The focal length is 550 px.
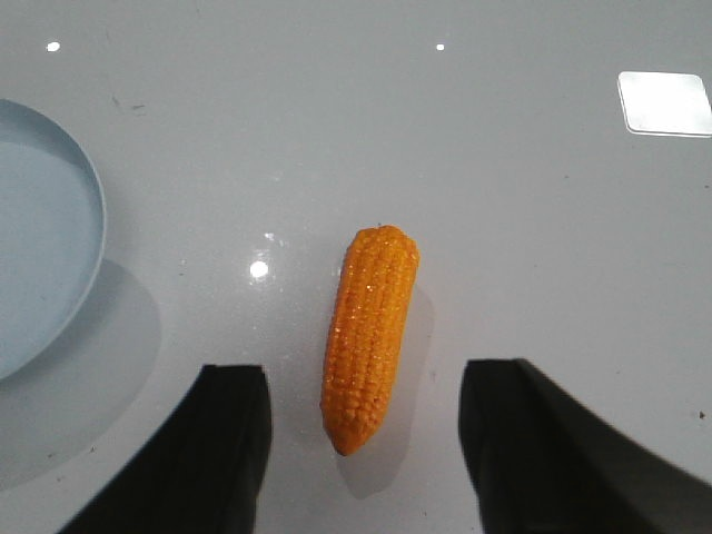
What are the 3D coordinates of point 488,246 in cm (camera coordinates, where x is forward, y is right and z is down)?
(37.7, 9.4, -0.5)

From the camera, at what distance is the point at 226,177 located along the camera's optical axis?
0.418 m

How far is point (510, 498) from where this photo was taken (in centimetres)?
8.3

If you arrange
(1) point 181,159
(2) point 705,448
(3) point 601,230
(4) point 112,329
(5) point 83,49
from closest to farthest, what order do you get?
(2) point 705,448
(4) point 112,329
(3) point 601,230
(1) point 181,159
(5) point 83,49

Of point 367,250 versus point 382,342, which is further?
point 367,250

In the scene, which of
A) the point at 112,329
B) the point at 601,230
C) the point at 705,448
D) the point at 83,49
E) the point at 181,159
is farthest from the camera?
the point at 83,49

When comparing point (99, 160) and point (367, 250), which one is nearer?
point (367, 250)

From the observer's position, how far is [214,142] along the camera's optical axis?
1.438 ft

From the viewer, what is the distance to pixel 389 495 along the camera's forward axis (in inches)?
11.59

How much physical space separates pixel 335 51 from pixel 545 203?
0.766 feet

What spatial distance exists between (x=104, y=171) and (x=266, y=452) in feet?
1.228

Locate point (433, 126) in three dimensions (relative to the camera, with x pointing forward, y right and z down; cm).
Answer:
(44.0, 6.5, -10.3)

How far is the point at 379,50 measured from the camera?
493 mm

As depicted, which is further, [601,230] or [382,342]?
[601,230]

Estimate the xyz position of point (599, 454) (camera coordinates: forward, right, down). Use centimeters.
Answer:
(8.0, 3.6, 2.9)

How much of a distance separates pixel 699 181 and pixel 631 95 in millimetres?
95

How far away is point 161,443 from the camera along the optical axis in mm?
88

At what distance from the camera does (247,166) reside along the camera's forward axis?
424 mm

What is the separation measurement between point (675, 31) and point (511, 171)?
23.3cm

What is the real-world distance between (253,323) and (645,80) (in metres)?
0.377

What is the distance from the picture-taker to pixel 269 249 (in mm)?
382

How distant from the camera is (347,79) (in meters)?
0.474

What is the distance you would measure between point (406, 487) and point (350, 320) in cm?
9.4
